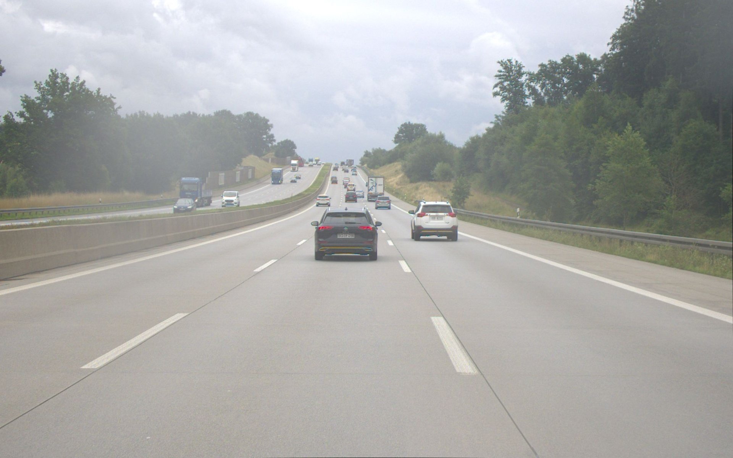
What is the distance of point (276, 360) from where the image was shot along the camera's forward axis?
510 inches

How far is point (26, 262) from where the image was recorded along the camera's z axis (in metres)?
27.8

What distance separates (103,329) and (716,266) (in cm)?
1985

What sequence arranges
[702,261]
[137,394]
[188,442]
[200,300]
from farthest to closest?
[702,261] > [200,300] > [137,394] > [188,442]

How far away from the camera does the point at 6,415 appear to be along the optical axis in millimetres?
9479

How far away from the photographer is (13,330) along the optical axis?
15634 mm

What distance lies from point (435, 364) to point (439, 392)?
1869mm

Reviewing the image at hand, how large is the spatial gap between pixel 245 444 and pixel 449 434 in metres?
1.42

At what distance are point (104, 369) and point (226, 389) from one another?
177 cm

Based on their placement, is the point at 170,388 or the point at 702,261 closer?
the point at 170,388

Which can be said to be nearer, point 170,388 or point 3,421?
point 3,421

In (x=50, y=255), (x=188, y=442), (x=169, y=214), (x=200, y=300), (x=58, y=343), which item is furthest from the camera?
(x=169, y=214)

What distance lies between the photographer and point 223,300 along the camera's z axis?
67.6 feet

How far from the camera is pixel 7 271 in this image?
2625 cm

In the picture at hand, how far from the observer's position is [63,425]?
9.06 m

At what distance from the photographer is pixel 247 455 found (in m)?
8.10

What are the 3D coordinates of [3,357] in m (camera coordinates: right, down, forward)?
(-3.60, 1.32, 13.06)

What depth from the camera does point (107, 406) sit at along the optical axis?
9.89m

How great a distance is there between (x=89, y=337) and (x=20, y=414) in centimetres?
530

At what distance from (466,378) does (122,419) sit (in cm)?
370

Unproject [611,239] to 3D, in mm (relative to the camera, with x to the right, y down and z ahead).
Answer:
(9297, 555, 49113)

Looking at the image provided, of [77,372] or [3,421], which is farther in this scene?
[77,372]

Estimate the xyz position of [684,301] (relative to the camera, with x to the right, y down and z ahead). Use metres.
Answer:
(5.30, 1.26, 21.63)
